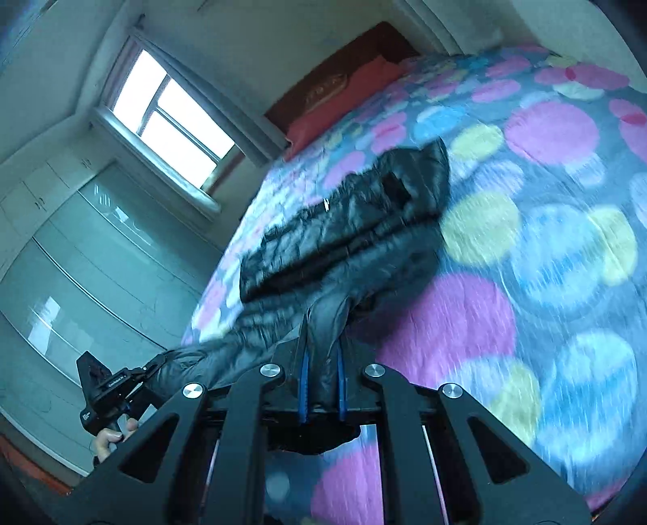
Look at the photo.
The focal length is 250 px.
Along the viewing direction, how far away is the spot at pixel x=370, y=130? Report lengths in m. 0.76 meters.
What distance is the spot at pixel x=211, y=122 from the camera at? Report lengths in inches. 77 inches.
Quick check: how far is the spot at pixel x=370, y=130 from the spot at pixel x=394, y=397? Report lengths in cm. 86 centimeters.
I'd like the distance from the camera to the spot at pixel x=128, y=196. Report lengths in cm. 206 centimeters.
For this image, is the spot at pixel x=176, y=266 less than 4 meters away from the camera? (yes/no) Yes.
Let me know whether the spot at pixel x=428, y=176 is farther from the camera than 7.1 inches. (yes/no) Yes.
